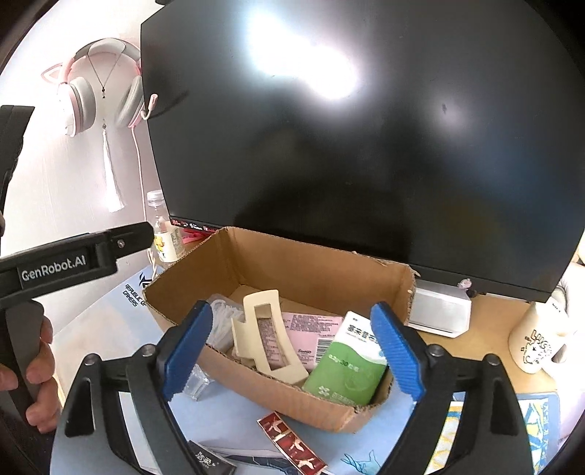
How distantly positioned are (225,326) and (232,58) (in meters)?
0.297

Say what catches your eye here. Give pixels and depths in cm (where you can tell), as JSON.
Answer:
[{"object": "pink packet", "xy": [307, 329], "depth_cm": 22.0}, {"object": "cream mug", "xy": [538, 339]}, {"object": "cream hair clip", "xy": [264, 335], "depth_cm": 19.4}, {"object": "open cardboard box", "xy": [292, 255], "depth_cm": 26.7}, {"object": "red patterned strip", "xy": [292, 443]}]

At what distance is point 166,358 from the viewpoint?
0.062 metres

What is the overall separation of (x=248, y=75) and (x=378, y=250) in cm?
22.6

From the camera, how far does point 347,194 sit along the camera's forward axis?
0.687 feet

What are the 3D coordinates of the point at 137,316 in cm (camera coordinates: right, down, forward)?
(-24.1, 11.6, 27.8)

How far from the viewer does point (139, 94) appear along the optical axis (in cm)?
24.0

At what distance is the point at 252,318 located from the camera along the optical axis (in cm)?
20.1

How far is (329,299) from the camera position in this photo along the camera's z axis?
0.278 meters

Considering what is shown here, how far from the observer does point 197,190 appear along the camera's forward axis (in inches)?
11.30

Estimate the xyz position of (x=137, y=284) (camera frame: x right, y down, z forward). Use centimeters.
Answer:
(-28.8, 7.8, 34.4)

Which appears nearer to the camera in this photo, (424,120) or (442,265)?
(424,120)

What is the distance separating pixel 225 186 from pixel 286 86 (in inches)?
5.65

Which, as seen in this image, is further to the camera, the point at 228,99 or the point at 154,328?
the point at 154,328

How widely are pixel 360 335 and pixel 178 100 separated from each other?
1.061 feet

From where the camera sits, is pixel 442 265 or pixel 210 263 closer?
pixel 442 265

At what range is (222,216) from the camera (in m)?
0.294

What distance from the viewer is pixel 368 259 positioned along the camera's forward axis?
0.745 ft
